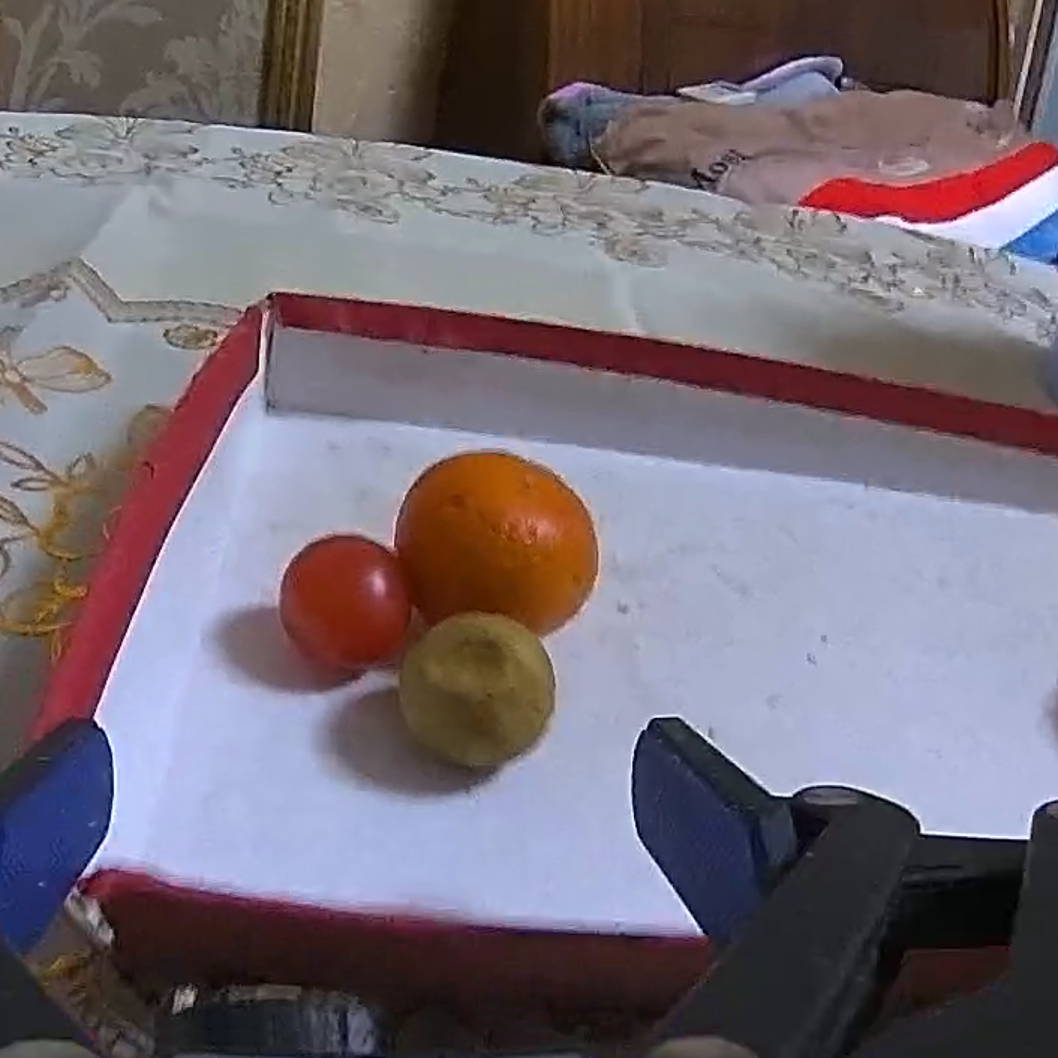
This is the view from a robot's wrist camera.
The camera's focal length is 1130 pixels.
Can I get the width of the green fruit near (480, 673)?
Something like 1.1 inches.
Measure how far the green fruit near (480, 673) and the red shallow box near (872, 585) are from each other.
They're about 5.4 inches apart.
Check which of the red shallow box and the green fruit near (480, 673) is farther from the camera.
Probably the red shallow box.
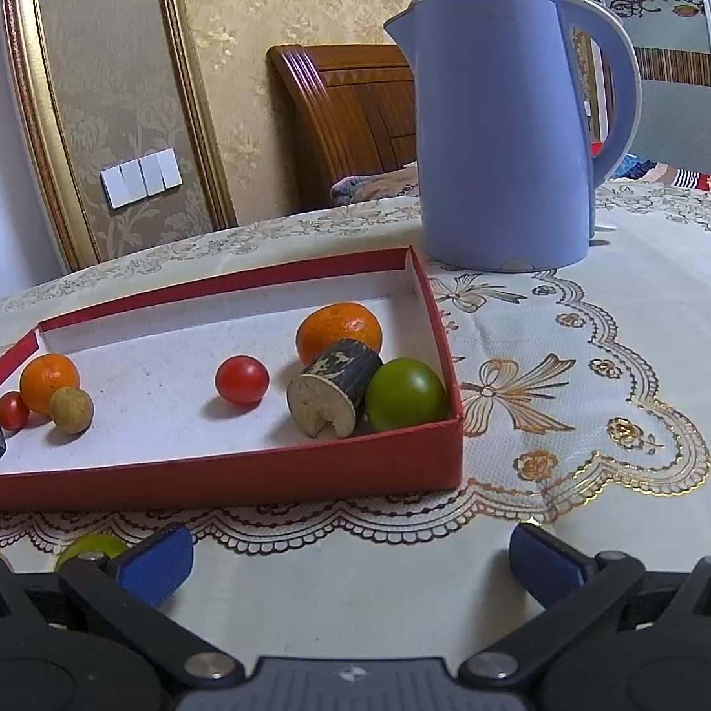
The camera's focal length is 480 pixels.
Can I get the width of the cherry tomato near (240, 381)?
Something like 1.1 inches.
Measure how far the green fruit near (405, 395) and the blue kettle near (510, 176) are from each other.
They're about 9.0 inches apart.
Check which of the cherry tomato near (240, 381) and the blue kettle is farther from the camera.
Probably the blue kettle.
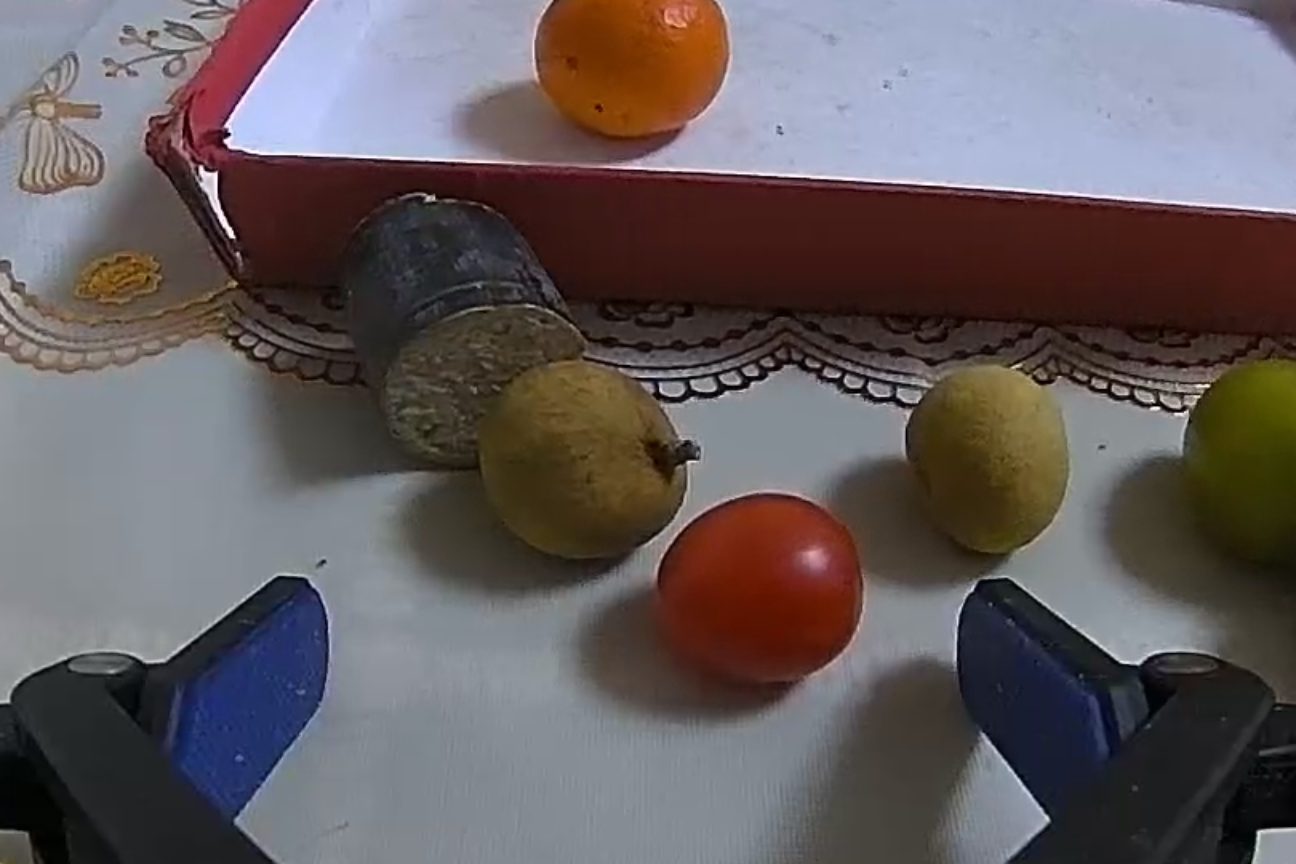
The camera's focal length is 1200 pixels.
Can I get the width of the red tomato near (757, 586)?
Something like 1.1 inches.
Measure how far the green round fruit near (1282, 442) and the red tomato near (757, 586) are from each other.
They're about 3.5 inches apart.
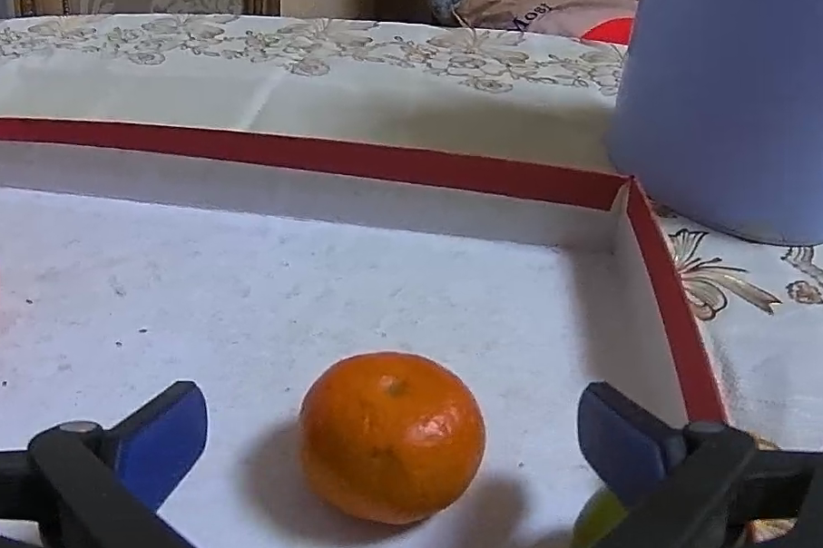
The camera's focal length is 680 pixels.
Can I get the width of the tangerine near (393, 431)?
Something like 1.7 inches.
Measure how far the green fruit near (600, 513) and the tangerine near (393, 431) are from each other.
They're about 1.9 inches apart.
